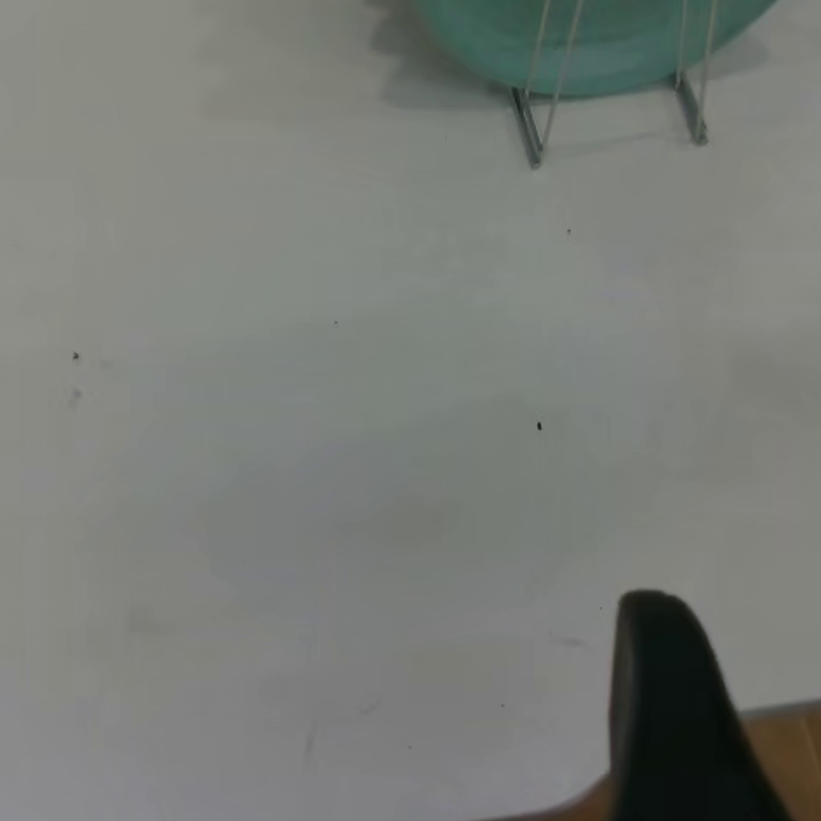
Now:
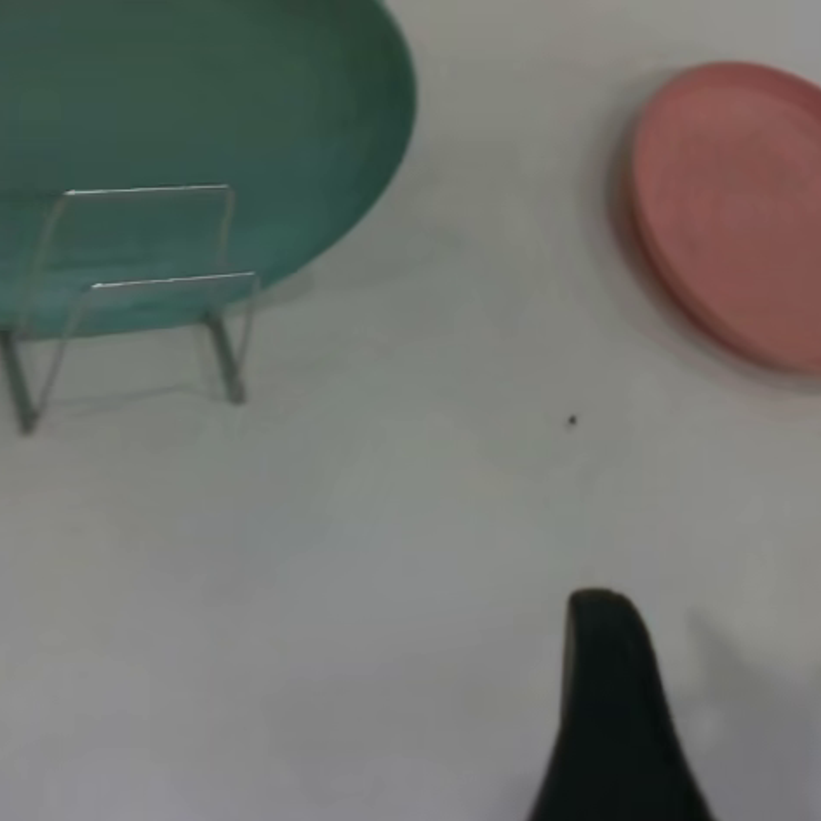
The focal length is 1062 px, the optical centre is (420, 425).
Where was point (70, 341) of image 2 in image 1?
[565, 105]
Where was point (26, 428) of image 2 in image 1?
[534, 162]
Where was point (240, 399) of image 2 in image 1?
[702, 138]
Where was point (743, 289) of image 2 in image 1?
out of view
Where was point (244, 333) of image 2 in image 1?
[705, 92]
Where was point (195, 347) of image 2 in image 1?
[664, 105]
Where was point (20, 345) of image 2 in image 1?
[528, 107]
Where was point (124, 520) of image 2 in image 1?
[607, 227]
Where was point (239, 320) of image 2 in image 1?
[700, 84]
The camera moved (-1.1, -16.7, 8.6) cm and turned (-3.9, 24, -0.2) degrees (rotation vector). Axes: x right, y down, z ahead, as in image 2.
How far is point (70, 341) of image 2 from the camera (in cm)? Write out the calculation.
Same point in image 1: (565, 105)
Lens distortion: small
Corrected for the turn = (565, 105) rotated by (3.9, -24, 0.2) degrees = (110, 11)
Parallax in y = 11 - 341 = -330 px
Pixels from centre = 11 - 425 = -414 px
Depth = (focal length · move down - pixels from centre · move ahead) / parallax = (1062 · (-16.7) - (-414) · 8.6) / (-330) = (-17735.4 - (-3560.4)) / (-330) = -14175 / (-330) = 43.0 cm
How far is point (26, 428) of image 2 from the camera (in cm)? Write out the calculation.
Same point in image 1: (534, 162)
Lens distortion: small
Corrected for the turn = (534, 162) rotated by (3.9, -24, 0.2) degrees = (76, 69)
Parallax in y = 69 - 428 = -359 px
Pixels from centre = 69 - 425 = -356 px
Depth = (focal length · move down - pixels from centre · move ahead) / parallax = (1062 · (-16.7) - (-356) · 8.6) / (-359) = (-17735.4 - (-3061.6)) / (-359) = -14673.8 / (-359) = 40.9 cm
